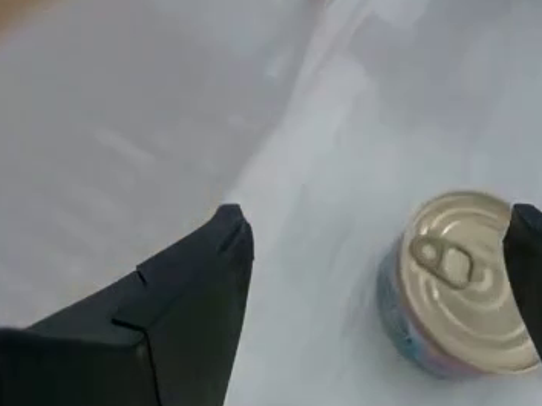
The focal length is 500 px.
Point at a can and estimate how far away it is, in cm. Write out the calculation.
Position in the image: (446, 307)
Opposite edges: (432, 199), (466, 375)
Size in pixels = √((466 − 432)² + (375 − 199)²) = 179 px
Physical size ≈ 7.8 cm
Depth = focal length × physical size / size in pixels = 500 × 7.8 / 179 = 21.8 cm
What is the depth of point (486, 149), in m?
0.33
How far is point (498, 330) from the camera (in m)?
0.21
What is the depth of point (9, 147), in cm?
24.5
